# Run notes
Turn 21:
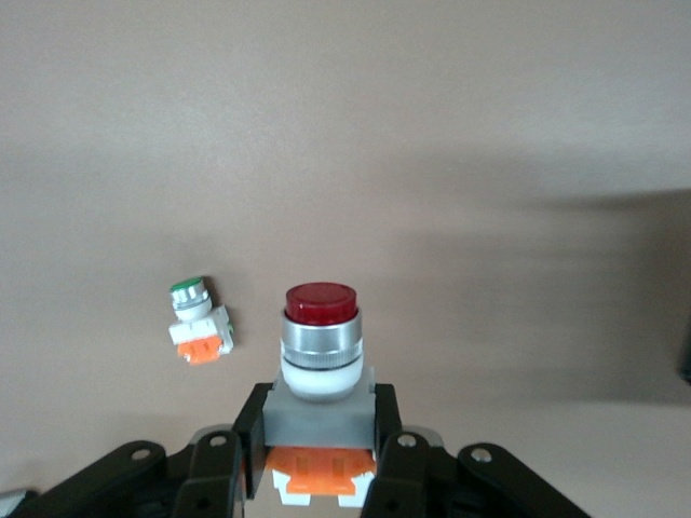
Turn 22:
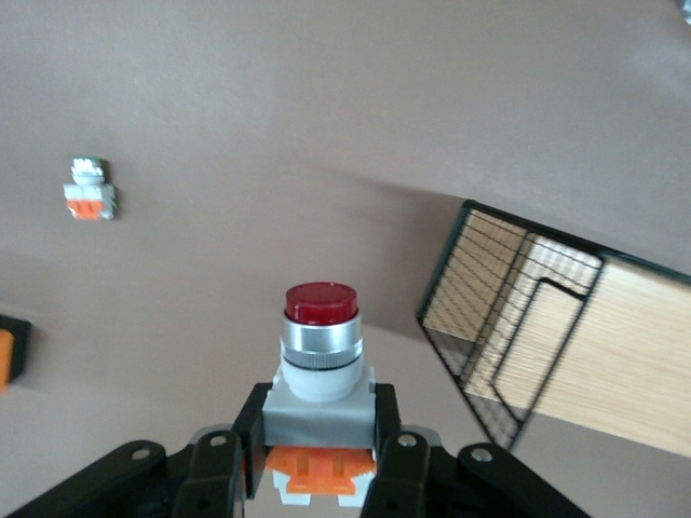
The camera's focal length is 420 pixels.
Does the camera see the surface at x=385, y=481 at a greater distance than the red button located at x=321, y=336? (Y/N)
N
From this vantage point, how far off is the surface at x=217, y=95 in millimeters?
438 mm
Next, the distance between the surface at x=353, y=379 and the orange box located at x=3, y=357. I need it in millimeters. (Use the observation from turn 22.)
504 mm
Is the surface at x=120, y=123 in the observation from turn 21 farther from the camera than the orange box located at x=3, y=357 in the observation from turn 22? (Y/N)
N
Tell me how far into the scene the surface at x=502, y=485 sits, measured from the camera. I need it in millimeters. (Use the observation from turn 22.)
97 mm
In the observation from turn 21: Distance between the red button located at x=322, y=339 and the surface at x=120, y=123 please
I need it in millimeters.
271 mm
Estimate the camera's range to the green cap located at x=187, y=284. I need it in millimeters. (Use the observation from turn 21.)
325 mm
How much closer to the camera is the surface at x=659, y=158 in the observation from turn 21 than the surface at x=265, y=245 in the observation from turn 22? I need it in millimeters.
188 mm
